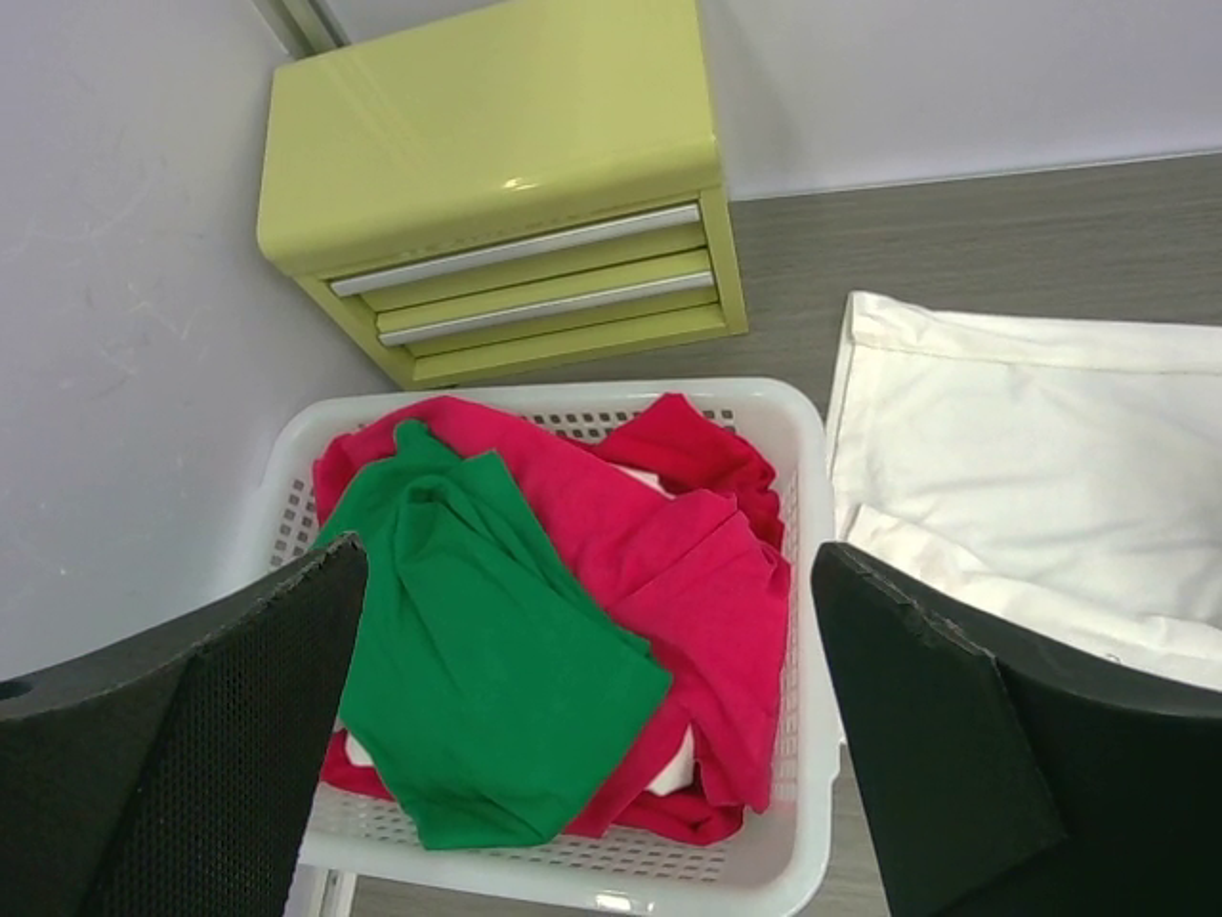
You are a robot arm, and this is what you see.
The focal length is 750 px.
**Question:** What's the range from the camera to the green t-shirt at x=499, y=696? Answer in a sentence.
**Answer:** The photo places the green t-shirt at x=499, y=696 at a depth of 38.2 centimeters.

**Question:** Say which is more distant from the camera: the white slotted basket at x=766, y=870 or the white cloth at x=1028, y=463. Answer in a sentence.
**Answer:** For the white slotted basket at x=766, y=870 versus the white cloth at x=1028, y=463, the deeper object is the white cloth.

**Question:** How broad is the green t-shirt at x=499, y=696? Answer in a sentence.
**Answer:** The width of the green t-shirt at x=499, y=696 is 22.3 centimeters.

